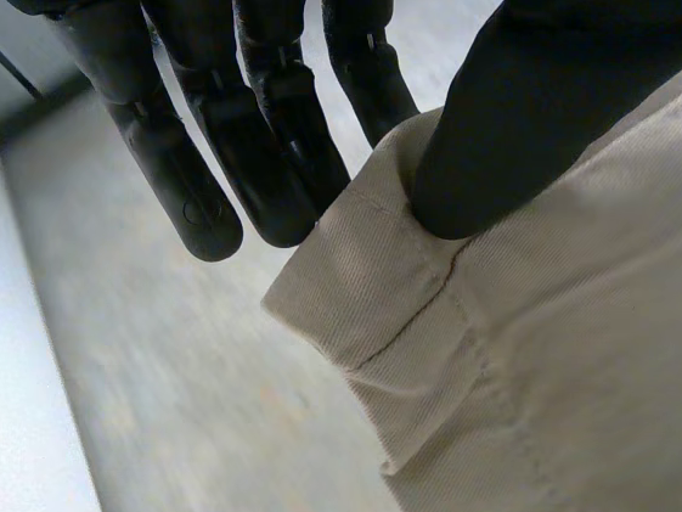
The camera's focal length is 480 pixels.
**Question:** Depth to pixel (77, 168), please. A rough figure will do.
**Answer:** About 40 in.

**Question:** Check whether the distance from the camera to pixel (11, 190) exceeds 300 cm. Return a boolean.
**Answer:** False

